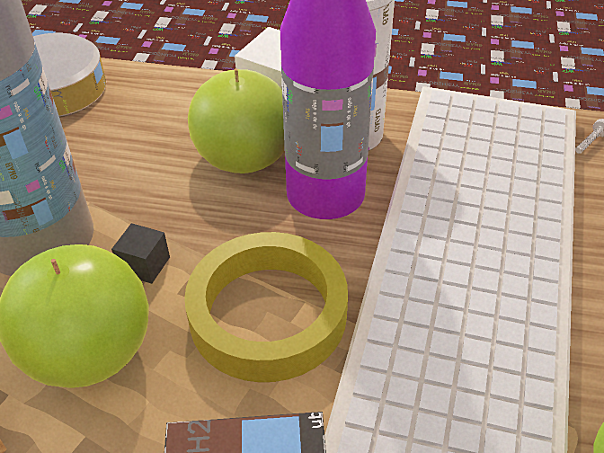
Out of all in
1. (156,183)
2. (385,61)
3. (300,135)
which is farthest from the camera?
(156,183)

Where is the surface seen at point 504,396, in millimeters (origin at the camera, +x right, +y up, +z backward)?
(115, -97, -403)

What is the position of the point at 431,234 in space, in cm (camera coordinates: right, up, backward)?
(8.9, -0.5, -49.1)

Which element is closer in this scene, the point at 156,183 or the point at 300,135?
the point at 300,135

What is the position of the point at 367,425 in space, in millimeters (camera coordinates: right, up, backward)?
(36, -109, -392)

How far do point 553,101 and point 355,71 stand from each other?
1.415 metres

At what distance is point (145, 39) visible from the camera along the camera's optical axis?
6.293 ft

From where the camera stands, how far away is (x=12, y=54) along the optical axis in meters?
0.391

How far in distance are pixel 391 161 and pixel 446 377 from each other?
0.690ft

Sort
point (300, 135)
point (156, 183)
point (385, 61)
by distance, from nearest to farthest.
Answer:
point (300, 135) < point (385, 61) < point (156, 183)

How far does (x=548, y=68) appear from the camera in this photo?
181.0cm

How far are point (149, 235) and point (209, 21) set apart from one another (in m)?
1.612

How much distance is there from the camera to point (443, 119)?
0.578 metres

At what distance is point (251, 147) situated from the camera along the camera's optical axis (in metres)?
0.517

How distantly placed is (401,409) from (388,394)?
1.2 centimetres

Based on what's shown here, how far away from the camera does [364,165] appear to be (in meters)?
0.511

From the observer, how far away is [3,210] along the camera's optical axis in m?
0.446

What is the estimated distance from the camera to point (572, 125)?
57.6 cm

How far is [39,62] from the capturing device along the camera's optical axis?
0.422m

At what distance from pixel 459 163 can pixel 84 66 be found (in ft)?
1.043

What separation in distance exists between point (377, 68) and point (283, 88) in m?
0.087

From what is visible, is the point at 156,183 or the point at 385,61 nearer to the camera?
the point at 385,61
